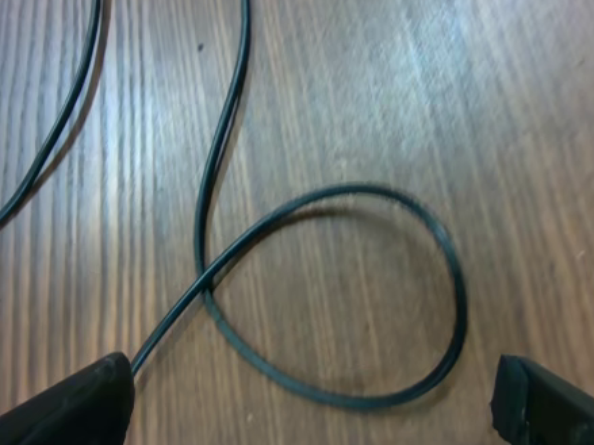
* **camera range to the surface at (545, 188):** 131mm.
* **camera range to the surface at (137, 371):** 154mm.
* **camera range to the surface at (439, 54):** 147mm.
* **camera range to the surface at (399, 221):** 141mm.
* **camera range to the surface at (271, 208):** 153mm.
